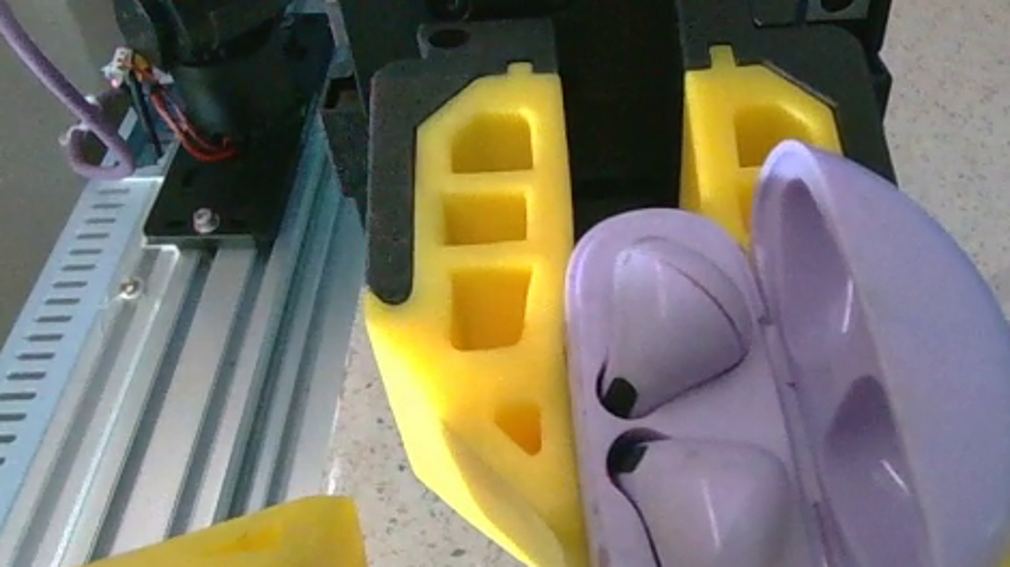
(1) Width of the tiny pale earbud at <684, 318> please.
Solution: 1.4 centimeters
(2) Please tell me the depth of the tiny pale earbud at <684, 318> as seen from the camera.
(A) 8.3 centimeters
(B) 3.0 centimeters
(C) 5.0 centimeters
(D) 14.0 centimeters
Solution: (A) 8.3 centimeters
